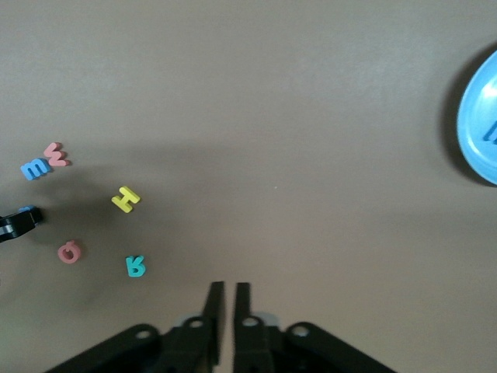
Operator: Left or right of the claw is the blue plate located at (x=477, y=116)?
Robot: right
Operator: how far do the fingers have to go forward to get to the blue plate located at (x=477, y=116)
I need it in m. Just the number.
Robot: 0.235
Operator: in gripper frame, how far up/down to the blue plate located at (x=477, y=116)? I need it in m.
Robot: up 0.126
